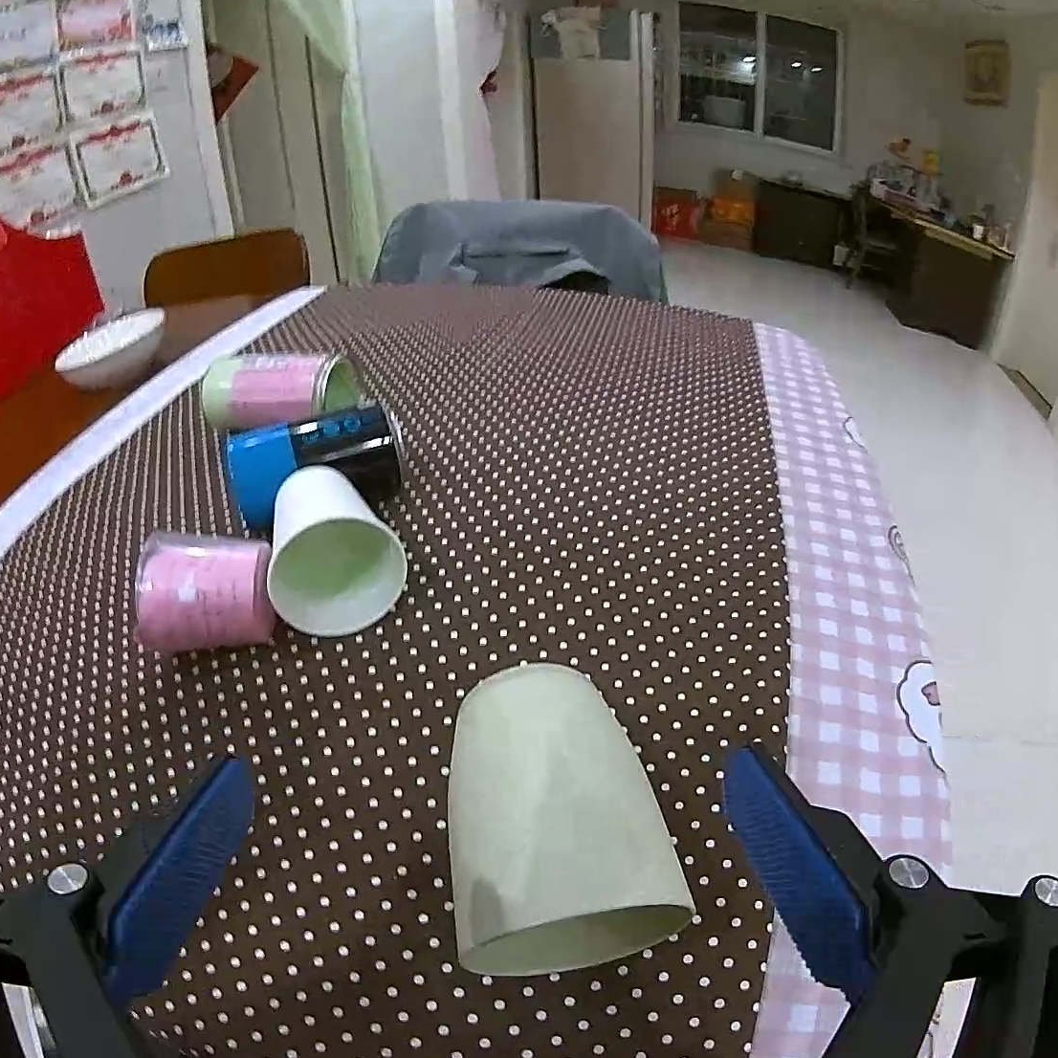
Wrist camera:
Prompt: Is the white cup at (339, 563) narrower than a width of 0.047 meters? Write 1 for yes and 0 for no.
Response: 0

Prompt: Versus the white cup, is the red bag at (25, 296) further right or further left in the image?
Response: left

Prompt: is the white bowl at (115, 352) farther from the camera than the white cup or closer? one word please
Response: farther

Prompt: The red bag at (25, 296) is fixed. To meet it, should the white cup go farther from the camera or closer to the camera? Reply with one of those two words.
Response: farther

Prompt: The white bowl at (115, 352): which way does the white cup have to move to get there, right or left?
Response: left

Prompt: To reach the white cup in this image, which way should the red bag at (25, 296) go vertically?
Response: down

